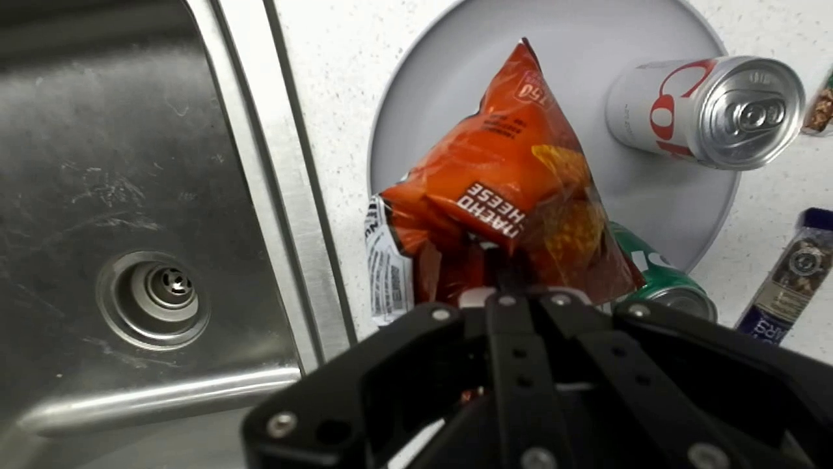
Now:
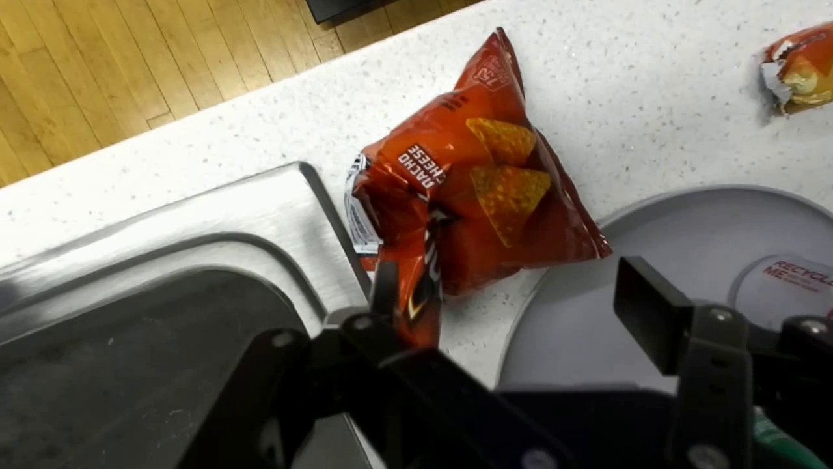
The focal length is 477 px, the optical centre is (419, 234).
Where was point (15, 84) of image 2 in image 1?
out of view
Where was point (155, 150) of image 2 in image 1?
out of view
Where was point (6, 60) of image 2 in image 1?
out of view
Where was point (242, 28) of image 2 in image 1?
out of view
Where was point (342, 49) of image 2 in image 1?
out of view
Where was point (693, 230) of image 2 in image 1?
[600, 16]
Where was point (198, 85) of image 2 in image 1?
out of view
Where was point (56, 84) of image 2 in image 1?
out of view
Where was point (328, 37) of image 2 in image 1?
out of view
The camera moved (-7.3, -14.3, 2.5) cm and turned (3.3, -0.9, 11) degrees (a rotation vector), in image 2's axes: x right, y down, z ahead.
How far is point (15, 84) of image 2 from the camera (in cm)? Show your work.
Match in image 1: out of view, so can't triangulate
Depth ~ 106.4 cm
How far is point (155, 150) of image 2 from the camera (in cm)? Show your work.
Match in image 1: out of view, so can't triangulate
Depth ~ 27.2 cm
